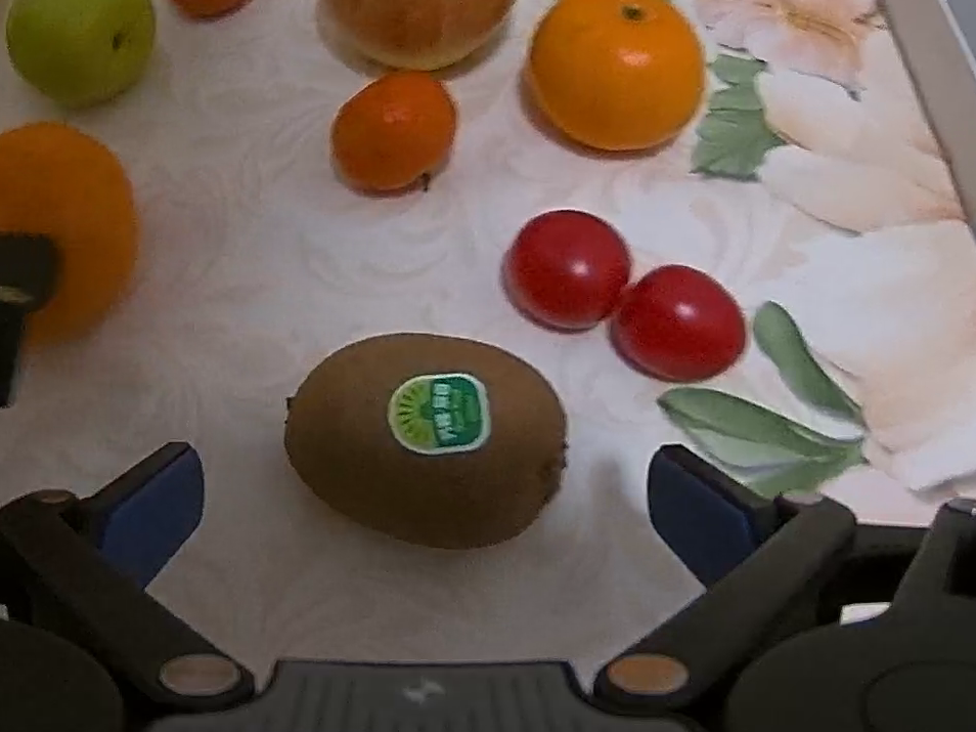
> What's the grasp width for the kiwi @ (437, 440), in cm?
6.4 cm
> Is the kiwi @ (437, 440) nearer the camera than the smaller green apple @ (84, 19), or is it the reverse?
The kiwi
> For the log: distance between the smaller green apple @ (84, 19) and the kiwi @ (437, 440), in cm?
17.9 cm
